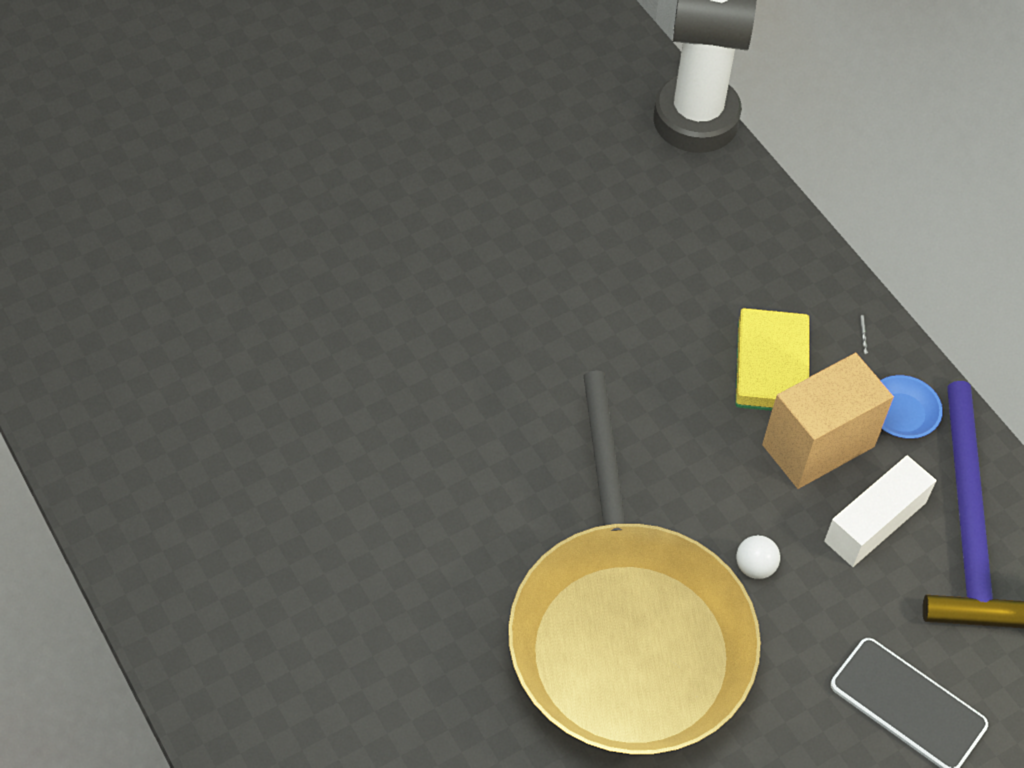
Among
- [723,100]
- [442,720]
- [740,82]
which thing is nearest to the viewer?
[442,720]

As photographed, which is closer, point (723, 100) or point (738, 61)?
point (723, 100)

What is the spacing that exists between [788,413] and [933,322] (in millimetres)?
1222

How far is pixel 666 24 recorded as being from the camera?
305.1cm

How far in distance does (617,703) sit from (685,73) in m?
0.741

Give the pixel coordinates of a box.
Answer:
[827,420]

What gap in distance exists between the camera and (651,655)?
5.559 feet

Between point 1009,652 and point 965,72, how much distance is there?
174.5 centimetres

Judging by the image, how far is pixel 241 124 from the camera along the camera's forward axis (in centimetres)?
206.0

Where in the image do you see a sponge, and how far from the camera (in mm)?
(770, 356), 1866 mm

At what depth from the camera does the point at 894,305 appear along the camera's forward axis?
1.941 meters

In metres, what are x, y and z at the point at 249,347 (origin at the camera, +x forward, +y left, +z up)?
(1.885, 0.284, 0.039)

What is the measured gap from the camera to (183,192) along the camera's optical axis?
2001 mm

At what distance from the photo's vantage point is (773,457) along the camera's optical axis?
71.83 inches

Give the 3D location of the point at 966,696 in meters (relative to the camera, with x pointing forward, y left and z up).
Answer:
(1.685, -0.439, -0.302)

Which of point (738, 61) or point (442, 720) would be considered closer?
point (442, 720)

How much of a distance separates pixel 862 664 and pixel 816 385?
0.923 feet

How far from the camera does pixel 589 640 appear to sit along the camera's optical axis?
1701 millimetres

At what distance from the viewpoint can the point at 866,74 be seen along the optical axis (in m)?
3.194
